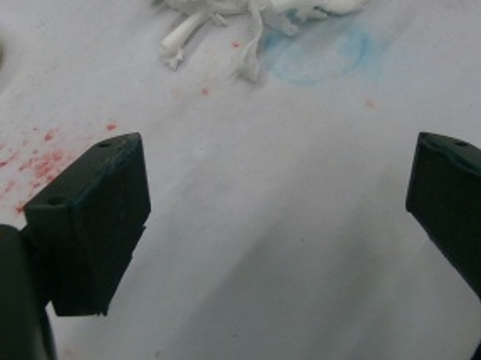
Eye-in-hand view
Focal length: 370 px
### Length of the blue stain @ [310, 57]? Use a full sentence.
At full length, the blue stain @ [310, 57] measures close to 4.7 centimeters.

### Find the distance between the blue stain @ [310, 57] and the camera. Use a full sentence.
From the lens, the blue stain @ [310, 57] is about 15.8 centimeters away.

